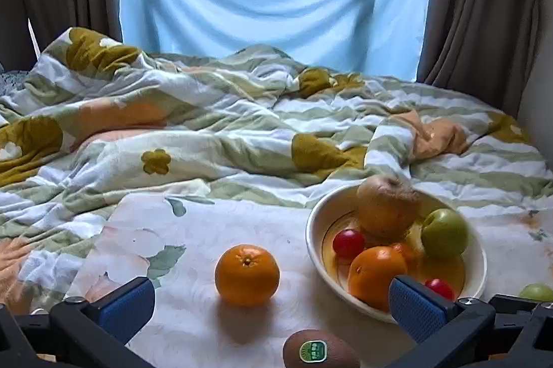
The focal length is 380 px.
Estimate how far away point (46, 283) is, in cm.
54.8
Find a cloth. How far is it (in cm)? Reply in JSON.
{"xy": [481, 31], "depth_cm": 120.1}
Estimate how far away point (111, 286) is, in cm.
34.5
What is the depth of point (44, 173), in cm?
79.6
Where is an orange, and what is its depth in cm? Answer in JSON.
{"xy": [246, 271], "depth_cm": 31.6}
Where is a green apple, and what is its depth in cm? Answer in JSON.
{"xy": [445, 235], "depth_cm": 35.9}
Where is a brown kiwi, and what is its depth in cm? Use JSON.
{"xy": [314, 355], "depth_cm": 25.9}
